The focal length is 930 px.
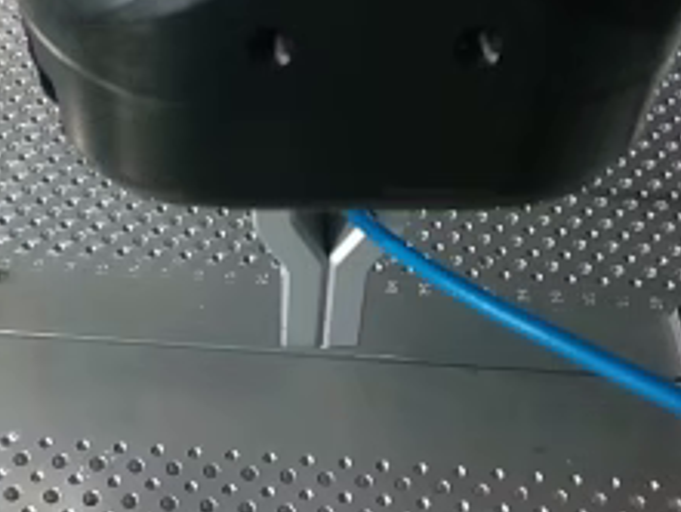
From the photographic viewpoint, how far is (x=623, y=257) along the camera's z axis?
61.5cm

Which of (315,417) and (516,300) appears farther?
(516,300)

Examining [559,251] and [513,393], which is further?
[559,251]

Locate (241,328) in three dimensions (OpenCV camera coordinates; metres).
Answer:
(-0.058, 0.043, 0.548)

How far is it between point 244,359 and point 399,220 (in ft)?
0.50

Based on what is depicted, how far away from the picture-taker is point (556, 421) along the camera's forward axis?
52.8 cm

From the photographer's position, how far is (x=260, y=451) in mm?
495

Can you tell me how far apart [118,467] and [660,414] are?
299mm

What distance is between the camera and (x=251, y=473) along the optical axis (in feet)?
1.60

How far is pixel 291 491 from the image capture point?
0.48 m

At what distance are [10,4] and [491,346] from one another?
475 mm

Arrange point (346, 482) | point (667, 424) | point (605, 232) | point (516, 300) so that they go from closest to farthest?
point (346, 482), point (667, 424), point (516, 300), point (605, 232)

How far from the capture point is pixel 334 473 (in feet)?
1.61

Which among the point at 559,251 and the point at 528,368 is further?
the point at 559,251

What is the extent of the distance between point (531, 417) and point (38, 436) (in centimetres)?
26.9

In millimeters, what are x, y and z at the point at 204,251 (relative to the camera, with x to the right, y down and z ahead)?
(-86, -3, 586)

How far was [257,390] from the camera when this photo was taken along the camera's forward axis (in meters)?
0.52

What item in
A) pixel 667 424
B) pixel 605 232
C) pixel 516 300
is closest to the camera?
pixel 667 424

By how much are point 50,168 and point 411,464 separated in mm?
314

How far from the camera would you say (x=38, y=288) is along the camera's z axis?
0.55 meters

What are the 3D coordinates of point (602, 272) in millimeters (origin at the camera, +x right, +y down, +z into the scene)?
(163, 11, 605)

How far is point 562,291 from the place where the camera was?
59.1 centimetres

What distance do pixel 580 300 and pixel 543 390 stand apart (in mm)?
75
